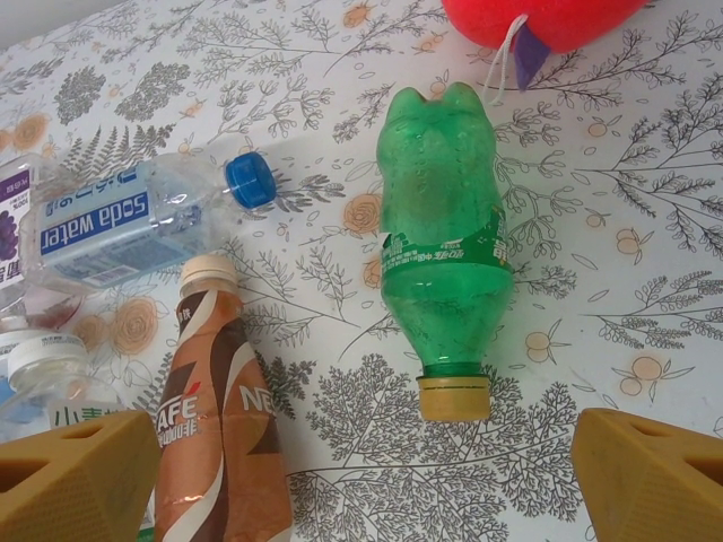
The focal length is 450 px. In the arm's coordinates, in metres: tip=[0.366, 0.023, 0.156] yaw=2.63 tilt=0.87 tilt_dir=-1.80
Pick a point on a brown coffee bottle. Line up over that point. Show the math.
Brown coffee bottle: at (220, 429)
Going straight down, the gripper lands at: (456, 436)
Error right in the picture ≈ -0.097 m
Error up in the picture ≈ 0.003 m
Picture right, in the arm's axes = (cos(yaw), sin(yaw)) = (cos(2.63), sin(2.63)) = (-0.872, 0.490)
Picture up, in the arm's axes = (-sin(yaw), cos(yaw)) = (-0.490, -0.872)
Move = error right * picture right + error up * picture up = -0.097 * (-0.872, 0.490) + 0.003 * (-0.490, -0.872) = (0.083, -0.050) m
Goal = tip + move = (0.366, 0.023) + (0.083, -0.050) = (0.449, -0.027) m
Length of the move = sqrt(0.083^2 + (-0.050)^2) = 0.097 m
Already lined up (within 0.02 m)? 0.097 >= 0.02, so no
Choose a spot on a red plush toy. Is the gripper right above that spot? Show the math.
Red plush toy: at (531, 22)
Going straight down, the gripper lands at: (456, 436)
Error right in the picture ≈ 0.061 m
Error up in the picture ≈ 0.188 m
Picture right, in the arm's axes = (cos(yaw), sin(yaw)) = (cos(2.63), sin(2.63)) = (-0.872, 0.490)
Picture up, in the arm's axes = (-sin(yaw), cos(yaw)) = (-0.490, -0.872)
Move = error right * picture right + error up * picture up = 0.061 * (-0.872, 0.490) + 0.188 * (-0.490, -0.872) = (-0.145, -0.134) m
Goal = tip + move = (0.366, 0.023) + (-0.145, -0.134) = (0.221, -0.111) m
Length of the move = sqrt((-0.145)^2 + (-0.134)^2) = 0.197 m
Lined up (within 0.02 m)? 0.197 >= 0.02, so no
